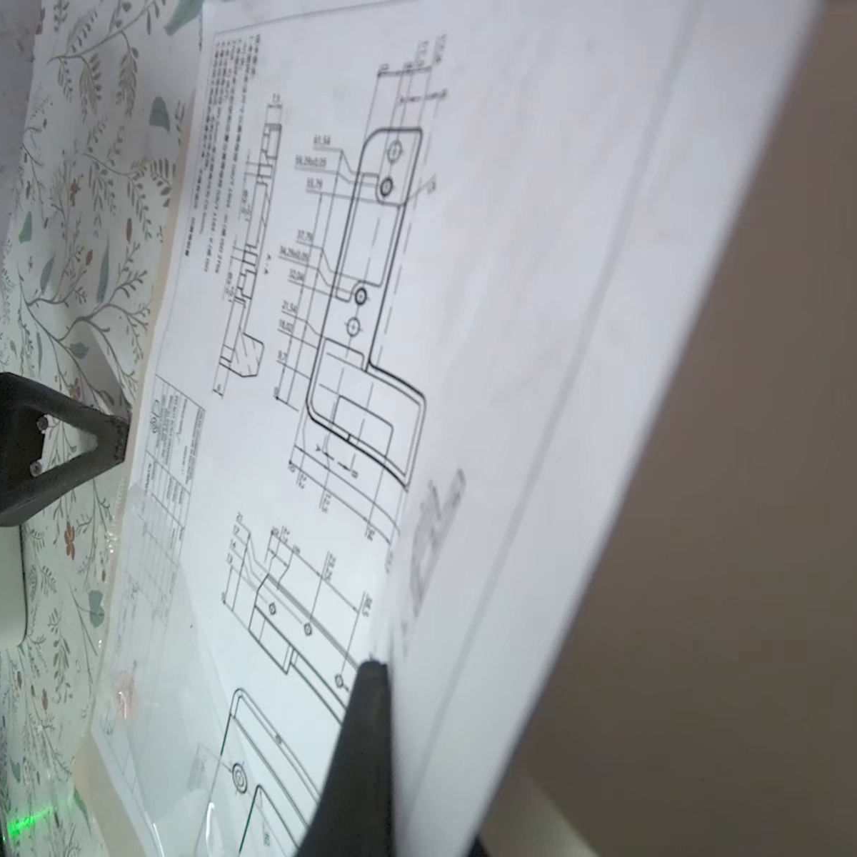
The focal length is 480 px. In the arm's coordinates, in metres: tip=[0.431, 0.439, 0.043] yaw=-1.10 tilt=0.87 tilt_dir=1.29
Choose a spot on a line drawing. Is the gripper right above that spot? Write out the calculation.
Line drawing: at (241, 349)
Going straight down, the gripper lands at: (422, 669)
Error right in the image ≈ -0.070 m
Error up in the image ≈ 0.075 m
Image right, in the arm's axes = (cos(yaw), sin(yaw)) = (cos(-1.10), sin(-1.10)) = (0.454, -0.891)
Image up, in the arm's axes = (-sin(yaw), cos(yaw)) = (0.891, 0.454)
Move = error right * image right + error up * image up = -0.070 * (0.454, -0.891) + 0.075 * (0.891, 0.454) = (0.035, 0.096) m
Goal = tip + move = (0.431, 0.439) + (0.035, 0.096) = (0.466, 0.535) m
Length of the move = sqrt(0.035^2 + 0.096^2) = 0.102 m
Lined up (within 0.02 m)? 0.102 >= 0.02, so no
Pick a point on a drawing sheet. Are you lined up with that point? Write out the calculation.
Drawing sheet: at (469, 173)
Going straight down, the gripper lands at: (422, 669)
Error right in the image ≈ 0.019 m
Error up in the image ≈ 0.094 m
Image right, in the arm's axes = (cos(yaw), sin(yaw)) = (cos(-1.10), sin(-1.10)) = (0.454, -0.891)
Image up, in the arm's axes = (-sin(yaw), cos(yaw)) = (0.891, 0.454)
Move = error right * image right + error up * image up = 0.019 * (0.454, -0.891) + 0.094 * (0.891, 0.454) = (0.092, 0.026) m
Goal = tip + move = (0.431, 0.439) + (0.092, 0.026) = (0.523, 0.465) m
Length of the move = sqrt(0.092^2 + 0.026^2) = 0.096 m
Lined up (within 0.02 m)? 0.096 >= 0.02, so no
